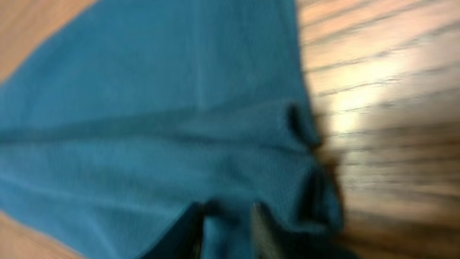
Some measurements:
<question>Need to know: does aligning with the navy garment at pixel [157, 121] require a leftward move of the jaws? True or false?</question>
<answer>True</answer>
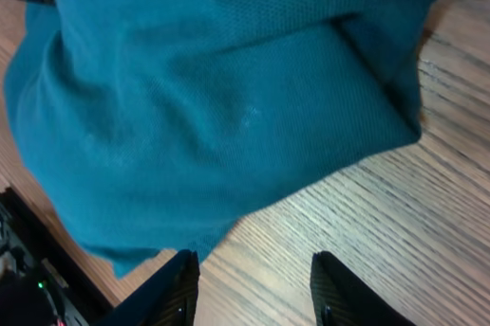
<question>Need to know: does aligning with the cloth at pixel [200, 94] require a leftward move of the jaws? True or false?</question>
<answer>True</answer>
